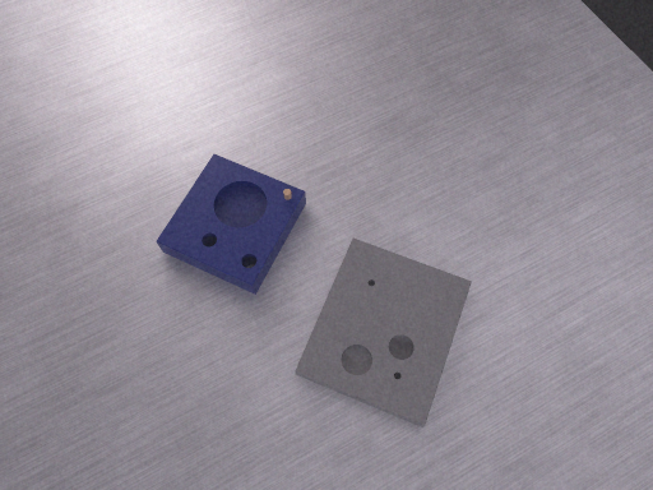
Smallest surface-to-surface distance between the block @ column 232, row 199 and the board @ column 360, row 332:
4.9cm
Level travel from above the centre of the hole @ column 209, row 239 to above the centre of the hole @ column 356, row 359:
14.1cm
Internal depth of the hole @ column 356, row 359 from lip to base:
0.6cm
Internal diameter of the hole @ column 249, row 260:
1.1cm
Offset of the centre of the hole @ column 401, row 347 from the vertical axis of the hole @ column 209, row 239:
16.3cm
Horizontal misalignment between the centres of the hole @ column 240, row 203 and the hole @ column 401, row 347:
16.3cm
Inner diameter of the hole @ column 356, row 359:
2.2cm
